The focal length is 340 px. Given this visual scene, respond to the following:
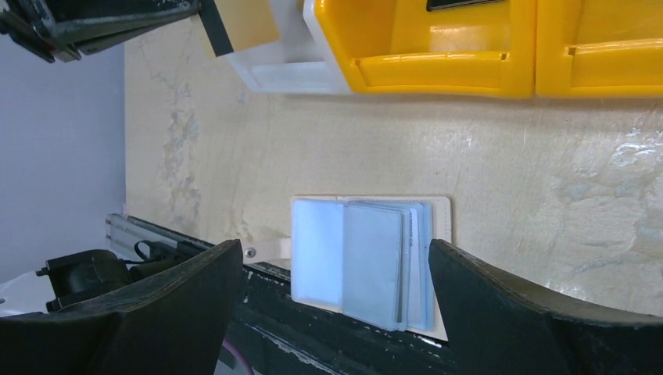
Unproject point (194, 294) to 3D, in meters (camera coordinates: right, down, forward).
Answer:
(-0.042, 0.030, 0.100)

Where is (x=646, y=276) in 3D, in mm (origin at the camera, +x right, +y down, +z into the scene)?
(163, 44, 177)

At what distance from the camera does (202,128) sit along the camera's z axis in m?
0.437

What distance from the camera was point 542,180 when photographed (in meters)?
0.205

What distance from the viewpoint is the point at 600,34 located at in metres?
0.180

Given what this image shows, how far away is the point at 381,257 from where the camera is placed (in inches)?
10.34

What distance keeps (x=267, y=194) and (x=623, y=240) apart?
0.963 feet

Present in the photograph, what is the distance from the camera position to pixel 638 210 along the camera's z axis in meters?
0.178

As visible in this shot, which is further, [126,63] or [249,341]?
[126,63]

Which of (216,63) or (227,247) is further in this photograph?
(216,63)

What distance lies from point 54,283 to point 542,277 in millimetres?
439

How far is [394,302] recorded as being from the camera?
25.9cm

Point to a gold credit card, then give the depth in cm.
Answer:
(243, 23), 22.6 cm

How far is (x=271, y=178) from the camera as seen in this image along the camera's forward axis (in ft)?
1.175

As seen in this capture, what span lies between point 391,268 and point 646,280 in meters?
0.148

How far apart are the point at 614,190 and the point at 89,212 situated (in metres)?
0.754

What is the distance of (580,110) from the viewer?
0.191m

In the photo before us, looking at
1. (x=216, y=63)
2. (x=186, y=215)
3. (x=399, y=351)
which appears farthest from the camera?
(x=186, y=215)
